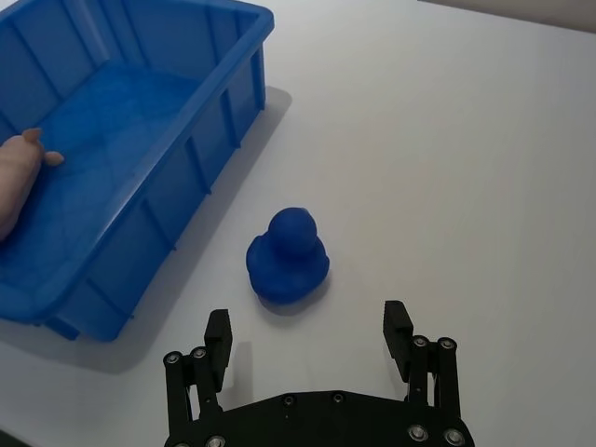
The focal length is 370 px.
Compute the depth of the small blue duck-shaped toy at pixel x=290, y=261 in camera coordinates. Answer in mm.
199 mm.
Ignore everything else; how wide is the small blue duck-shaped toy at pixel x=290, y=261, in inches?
1.8 in.
